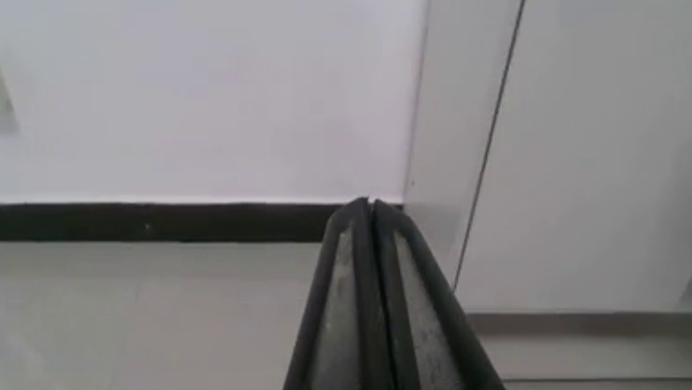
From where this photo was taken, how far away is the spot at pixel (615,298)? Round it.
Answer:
52 cm
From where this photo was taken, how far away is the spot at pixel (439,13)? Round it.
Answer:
53 cm
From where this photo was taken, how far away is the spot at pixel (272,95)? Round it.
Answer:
62 cm
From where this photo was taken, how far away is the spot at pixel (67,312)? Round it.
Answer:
61 cm
